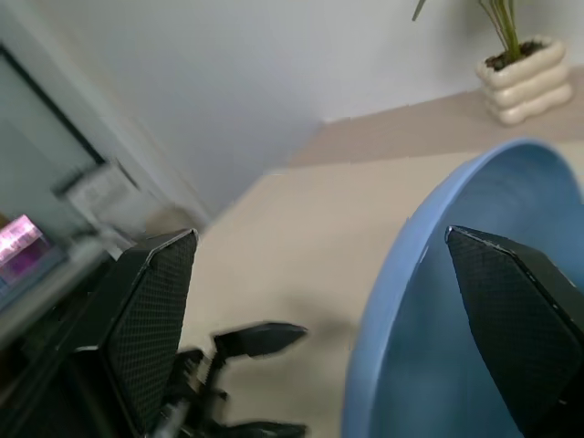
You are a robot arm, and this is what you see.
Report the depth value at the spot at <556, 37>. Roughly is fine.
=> 512 mm
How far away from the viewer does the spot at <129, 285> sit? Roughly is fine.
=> 64 mm
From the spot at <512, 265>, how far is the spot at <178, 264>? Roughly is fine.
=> 73 mm
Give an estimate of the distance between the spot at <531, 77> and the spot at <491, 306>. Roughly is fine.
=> 508 mm
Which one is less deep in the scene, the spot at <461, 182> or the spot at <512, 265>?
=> the spot at <512, 265>
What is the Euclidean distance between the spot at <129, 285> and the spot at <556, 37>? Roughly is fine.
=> 667 mm
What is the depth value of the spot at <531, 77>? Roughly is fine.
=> 461 mm
